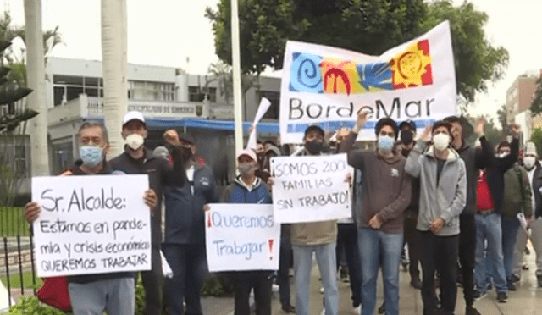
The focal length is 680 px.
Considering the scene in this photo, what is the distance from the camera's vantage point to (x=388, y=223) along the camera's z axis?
255 inches

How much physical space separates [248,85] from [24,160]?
12.1 metres

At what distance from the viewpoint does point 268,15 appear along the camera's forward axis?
967 inches

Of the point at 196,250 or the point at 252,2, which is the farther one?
the point at 252,2

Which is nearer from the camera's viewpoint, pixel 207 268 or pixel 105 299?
pixel 105 299

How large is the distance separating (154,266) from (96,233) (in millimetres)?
913

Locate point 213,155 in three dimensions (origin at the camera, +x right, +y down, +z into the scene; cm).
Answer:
(-238, -9, 2831)

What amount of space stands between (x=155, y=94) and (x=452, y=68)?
35.5m

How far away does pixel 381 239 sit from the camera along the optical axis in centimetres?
654

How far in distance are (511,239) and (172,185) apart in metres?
5.21

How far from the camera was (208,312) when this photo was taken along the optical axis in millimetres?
7512

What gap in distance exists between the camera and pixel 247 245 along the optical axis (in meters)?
6.18

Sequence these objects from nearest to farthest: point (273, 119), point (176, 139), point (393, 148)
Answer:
point (176, 139)
point (393, 148)
point (273, 119)

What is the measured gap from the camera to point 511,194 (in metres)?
8.61

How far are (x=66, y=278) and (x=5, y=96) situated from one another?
1579 cm

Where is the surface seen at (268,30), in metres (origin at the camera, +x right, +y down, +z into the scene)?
(-0.11, -4.54, 24.25)

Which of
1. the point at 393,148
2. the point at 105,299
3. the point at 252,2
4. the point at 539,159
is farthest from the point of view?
the point at 252,2

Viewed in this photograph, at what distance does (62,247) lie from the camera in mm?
4605

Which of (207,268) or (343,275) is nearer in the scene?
(207,268)

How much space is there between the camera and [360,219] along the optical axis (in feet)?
22.4

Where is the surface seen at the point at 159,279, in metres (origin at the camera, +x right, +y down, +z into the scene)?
(-0.94, 1.02, 5.71)

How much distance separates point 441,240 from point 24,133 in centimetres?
2847

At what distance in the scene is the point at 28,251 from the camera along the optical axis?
11922 mm
